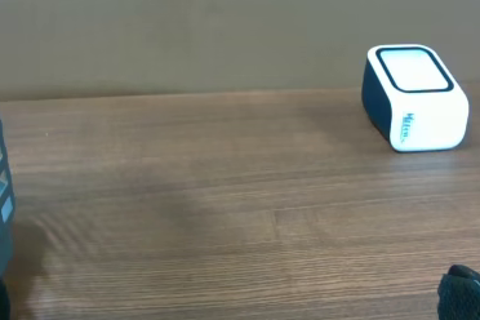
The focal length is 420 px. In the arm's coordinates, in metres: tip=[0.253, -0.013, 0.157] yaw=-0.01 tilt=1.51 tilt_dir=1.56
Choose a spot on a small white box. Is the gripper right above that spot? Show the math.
Small white box: at (414, 101)
Spot straight below the gripper: below the picture
Gap right in the picture ≈ 0.201 m
Gap up in the picture ≈ 0.347 m
Picture right, in the arm's axes = (cos(yaw), sin(yaw)) = (cos(-0.01), sin(-0.01)) = (1.000, -0.010)
Picture up, in the arm's axes = (-sin(yaw), cos(yaw)) = (0.010, 1.000)
Move = gap right × picture right + gap up × picture up = 0.201 × (1.000, -0.010) + 0.347 × (0.010, 1.000) = (0.204, 0.345) m
Target = tip + move = (0.253, -0.013) + (0.204, 0.345) = (0.457, 0.332) m
Distance to move = √(0.204² + 0.345²) = 0.401 m
Lined up (within 0.02 m)? 0.401 ≥ 0.02, so no
